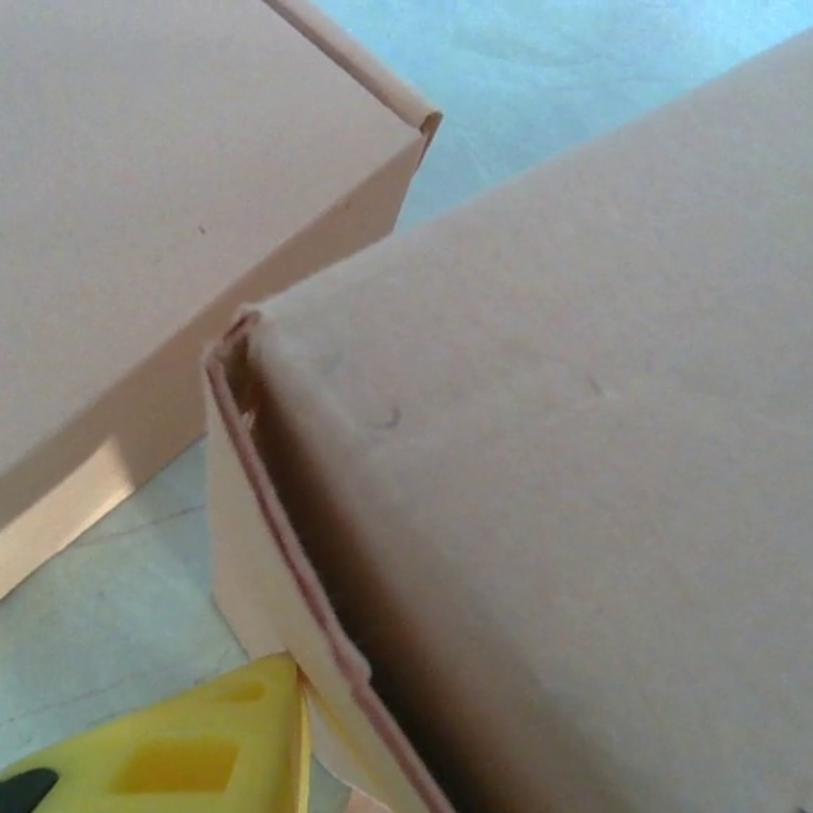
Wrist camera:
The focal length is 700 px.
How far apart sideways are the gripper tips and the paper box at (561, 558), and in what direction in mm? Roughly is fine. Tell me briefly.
Close to 16 mm right.

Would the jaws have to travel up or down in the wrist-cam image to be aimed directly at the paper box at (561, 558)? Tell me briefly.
Up, in its own frame.

